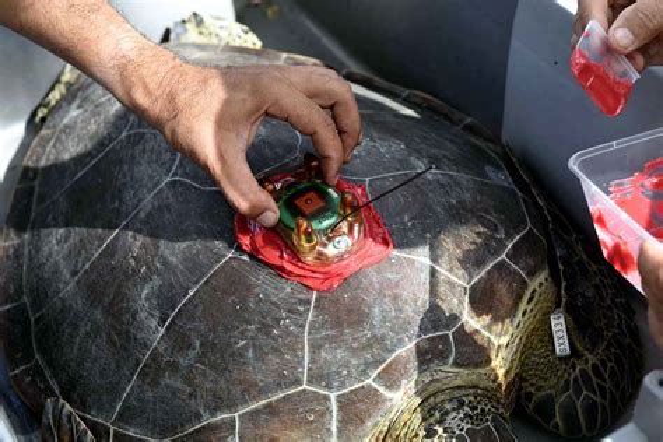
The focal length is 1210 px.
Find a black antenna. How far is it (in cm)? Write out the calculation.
Location: (381, 196)
Endpoints: (328, 231), (434, 165)
Span in pixels = sqrt((434 - 328)^2 + (231 - 165)^2) = 125 px
Real span: about 9.0 cm
Distance from the camera = focal length * real span / span in pixels = 1210 * 9.0 / 125 = 87.1 cm
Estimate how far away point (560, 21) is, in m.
0.904
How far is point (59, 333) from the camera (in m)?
0.914
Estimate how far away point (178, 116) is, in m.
0.788
